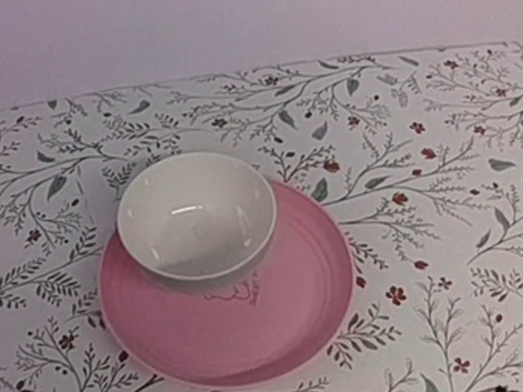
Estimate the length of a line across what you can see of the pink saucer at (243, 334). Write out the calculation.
Physical size ~ 19.1 cm
Opposite edges: (113, 332), (352, 255)
Apparent size = sqrt((352 - 113)**2 + (332 - 255)**2) = 251 px
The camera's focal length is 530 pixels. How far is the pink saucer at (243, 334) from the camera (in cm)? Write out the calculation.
Distance from the camera = focal length * physical size / apparent size = 530 * 19.1 / 251 = 40.3 cm
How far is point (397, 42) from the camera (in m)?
0.643
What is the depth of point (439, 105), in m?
0.580
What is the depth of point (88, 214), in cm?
45.7
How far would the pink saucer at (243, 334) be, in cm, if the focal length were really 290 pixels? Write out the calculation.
Distance from the camera = focal length * physical size / apparent size = 290 * 19.1 / 251 = 22.1 cm
